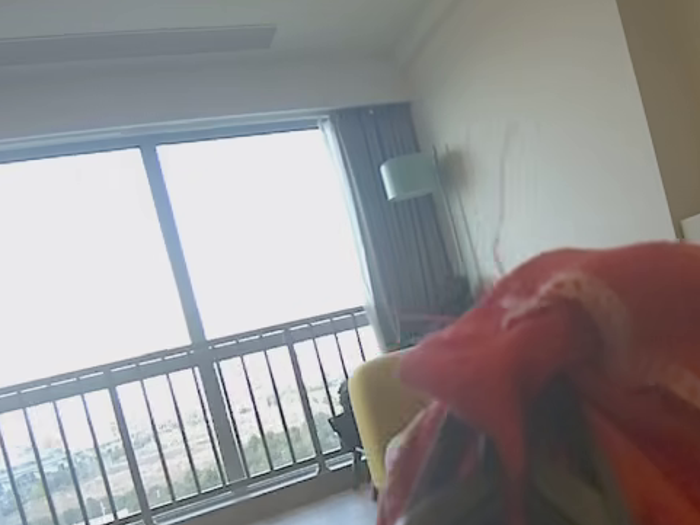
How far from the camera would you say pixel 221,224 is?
3.92 m
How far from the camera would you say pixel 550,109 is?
2.91 m
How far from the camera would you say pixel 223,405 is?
3.67 m
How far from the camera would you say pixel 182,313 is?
3.75 m
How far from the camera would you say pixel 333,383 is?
3.80 m
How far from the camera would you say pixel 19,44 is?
3.39 m
